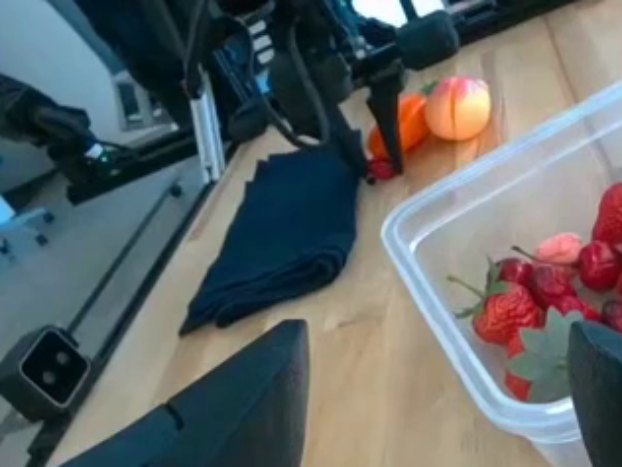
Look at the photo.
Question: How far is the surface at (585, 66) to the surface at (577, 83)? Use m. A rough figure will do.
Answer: 0.03 m.

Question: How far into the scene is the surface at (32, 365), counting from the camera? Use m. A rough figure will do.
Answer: 0.45 m.

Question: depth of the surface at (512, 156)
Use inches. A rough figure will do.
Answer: 12 in.

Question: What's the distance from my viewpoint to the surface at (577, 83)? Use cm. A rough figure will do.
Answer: 51 cm.

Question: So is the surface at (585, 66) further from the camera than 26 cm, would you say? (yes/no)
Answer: Yes.

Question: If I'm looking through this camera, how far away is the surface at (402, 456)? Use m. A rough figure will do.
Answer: 0.29 m.

